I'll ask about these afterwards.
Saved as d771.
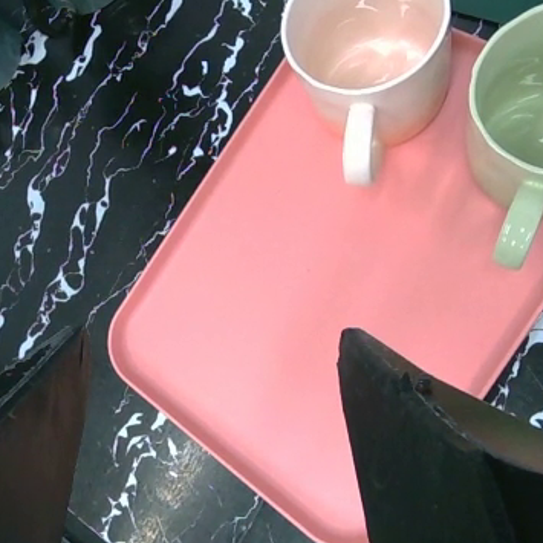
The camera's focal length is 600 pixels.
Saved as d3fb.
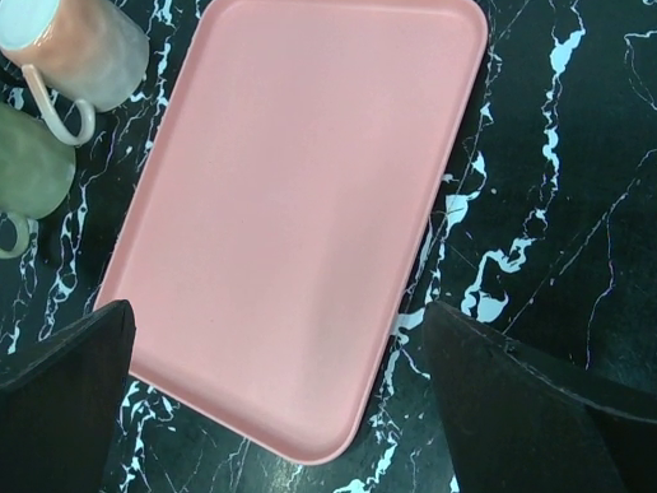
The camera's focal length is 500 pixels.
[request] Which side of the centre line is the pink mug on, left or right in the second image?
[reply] Left
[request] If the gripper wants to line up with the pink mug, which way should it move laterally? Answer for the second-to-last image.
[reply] Right
